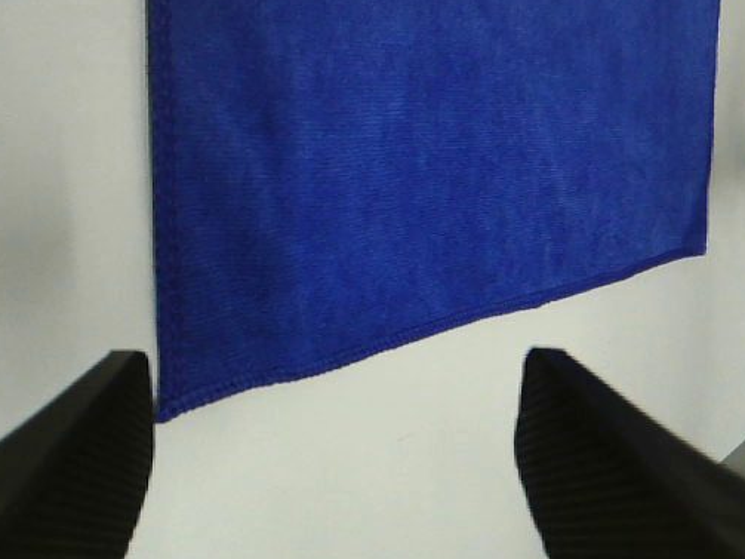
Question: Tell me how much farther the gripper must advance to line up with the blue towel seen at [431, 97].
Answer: ~11.5 cm

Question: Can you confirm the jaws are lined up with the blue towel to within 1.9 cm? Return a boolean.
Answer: false

